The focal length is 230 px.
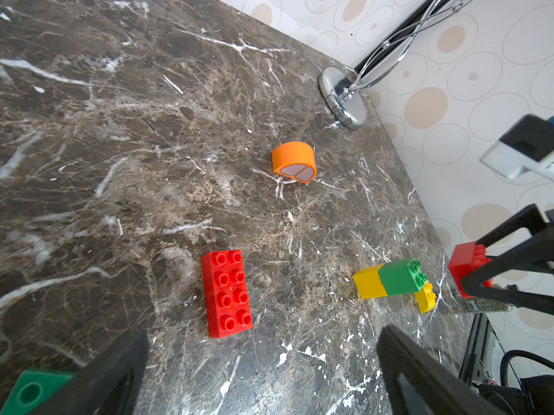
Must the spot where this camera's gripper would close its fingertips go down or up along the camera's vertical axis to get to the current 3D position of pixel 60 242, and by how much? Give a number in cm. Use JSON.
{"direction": "up", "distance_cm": 2.9}

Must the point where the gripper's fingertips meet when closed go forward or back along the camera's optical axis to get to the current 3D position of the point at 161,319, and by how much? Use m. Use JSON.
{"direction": "forward", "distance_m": 0.075}

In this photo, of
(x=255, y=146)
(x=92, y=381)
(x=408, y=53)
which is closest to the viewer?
(x=92, y=381)

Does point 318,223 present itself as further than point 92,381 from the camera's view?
Yes

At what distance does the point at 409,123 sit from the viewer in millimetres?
732

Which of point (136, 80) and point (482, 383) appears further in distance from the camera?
point (482, 383)

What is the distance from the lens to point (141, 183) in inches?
7.68

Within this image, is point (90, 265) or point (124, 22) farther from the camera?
point (124, 22)

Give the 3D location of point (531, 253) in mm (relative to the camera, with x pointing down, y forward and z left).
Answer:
(34, 196, -198)

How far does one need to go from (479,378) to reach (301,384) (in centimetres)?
46.3

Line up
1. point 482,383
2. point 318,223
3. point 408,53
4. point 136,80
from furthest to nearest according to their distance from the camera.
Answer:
point 408,53 → point 482,383 → point 318,223 → point 136,80

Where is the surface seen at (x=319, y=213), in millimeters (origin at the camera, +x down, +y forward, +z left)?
(9, 347, -61)

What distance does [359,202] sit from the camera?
1.439ft

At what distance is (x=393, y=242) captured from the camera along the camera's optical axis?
46.7cm

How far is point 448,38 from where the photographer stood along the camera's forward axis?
648 millimetres

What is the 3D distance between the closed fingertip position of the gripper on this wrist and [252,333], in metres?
0.135

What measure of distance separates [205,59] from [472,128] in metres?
0.685

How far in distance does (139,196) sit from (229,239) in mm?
91

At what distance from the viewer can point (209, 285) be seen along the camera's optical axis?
193 mm

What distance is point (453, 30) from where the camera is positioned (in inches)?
25.16

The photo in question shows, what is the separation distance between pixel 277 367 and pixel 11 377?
18.5cm

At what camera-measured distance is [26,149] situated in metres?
0.151

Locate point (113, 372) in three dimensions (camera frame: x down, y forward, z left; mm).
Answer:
(49, 69, 52)

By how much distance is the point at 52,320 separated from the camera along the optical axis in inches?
5.18

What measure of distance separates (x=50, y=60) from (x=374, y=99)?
32.36 inches

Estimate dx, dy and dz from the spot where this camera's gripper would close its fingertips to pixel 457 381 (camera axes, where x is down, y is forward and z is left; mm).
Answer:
(-4, -25, -58)

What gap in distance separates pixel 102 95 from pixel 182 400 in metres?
0.245
